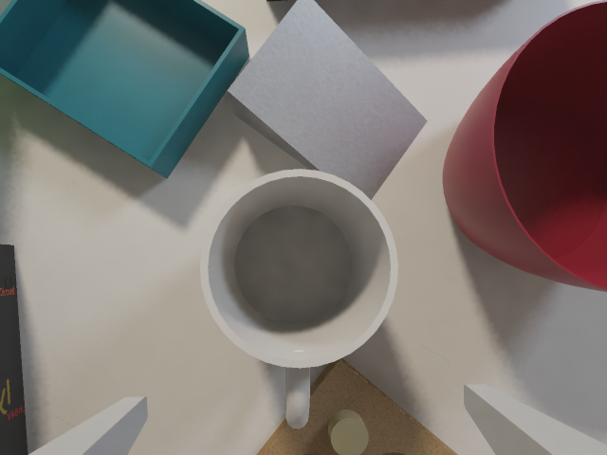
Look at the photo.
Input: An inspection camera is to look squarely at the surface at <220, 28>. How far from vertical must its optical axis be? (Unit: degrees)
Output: about 90 degrees
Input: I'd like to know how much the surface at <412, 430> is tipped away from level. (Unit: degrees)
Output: about 0 degrees
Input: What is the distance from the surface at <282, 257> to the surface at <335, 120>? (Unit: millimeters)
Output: about 88 mm
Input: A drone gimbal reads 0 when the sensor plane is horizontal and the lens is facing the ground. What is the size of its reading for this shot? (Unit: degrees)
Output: about 5 degrees
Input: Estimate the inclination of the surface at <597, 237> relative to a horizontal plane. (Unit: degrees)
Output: about 75 degrees
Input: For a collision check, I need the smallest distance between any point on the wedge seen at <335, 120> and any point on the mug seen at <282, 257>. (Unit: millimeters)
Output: about 15 mm
